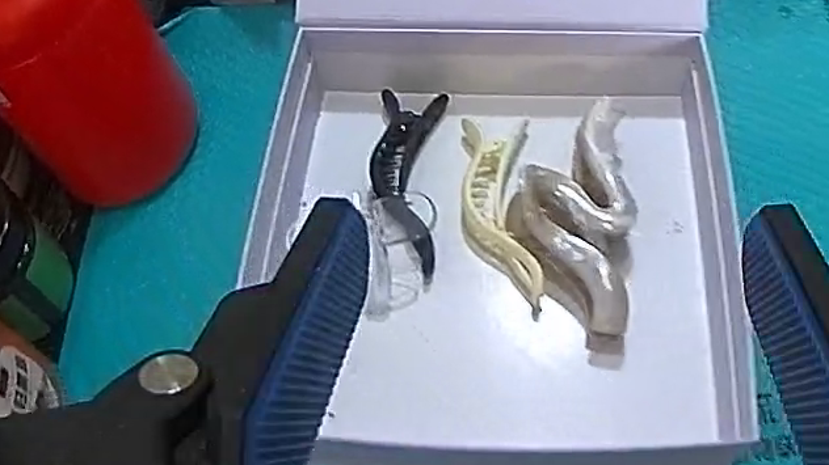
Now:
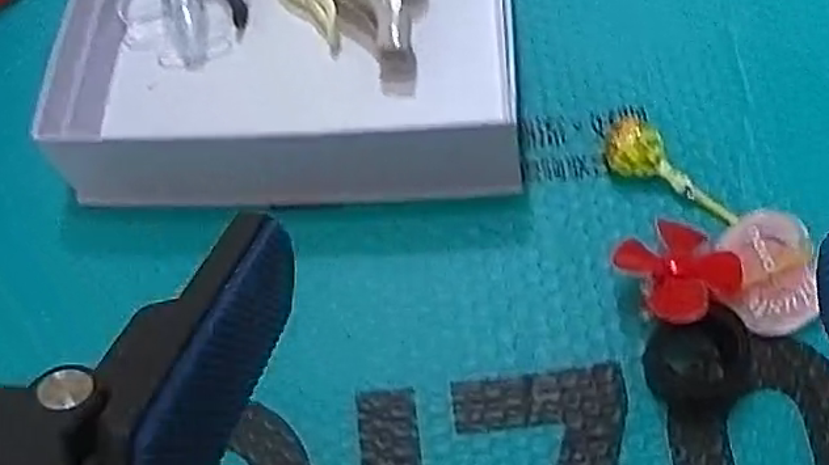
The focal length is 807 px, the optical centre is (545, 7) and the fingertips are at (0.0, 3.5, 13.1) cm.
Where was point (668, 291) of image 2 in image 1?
out of view
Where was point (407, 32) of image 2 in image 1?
[626, 312]
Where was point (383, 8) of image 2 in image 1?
[597, 284]
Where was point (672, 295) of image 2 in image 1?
out of view
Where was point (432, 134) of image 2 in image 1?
[648, 433]
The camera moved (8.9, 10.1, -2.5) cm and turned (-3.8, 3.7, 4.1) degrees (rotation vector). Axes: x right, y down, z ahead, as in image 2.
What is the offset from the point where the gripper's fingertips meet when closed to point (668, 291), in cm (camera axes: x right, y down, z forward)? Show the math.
In image 1: out of view, so can't triangulate
Depth ≈ 30.1 cm
Right of the camera ≈ 4.8 cm
Down from the camera ≈ 11.2 cm
Offset = (right, down, depth) − fingertips = (4.8, 11.2, 30.1) − (0.0, 3.5, 13.1) = (4.8, 7.7, 17.0) cm
Between the fingers? no
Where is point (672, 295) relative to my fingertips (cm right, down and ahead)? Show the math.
In image 1: out of view, so can't triangulate
Depth ≈ 29.9 cm
Right of the camera ≈ 5.0 cm
Down from the camera ≈ 11.3 cm
Offset = (right, down, depth) − fingertips = (5.0, 11.3, 29.9) − (0.0, 3.5, 13.1) = (5.0, 7.8, 16.8) cm
Between the fingers? no
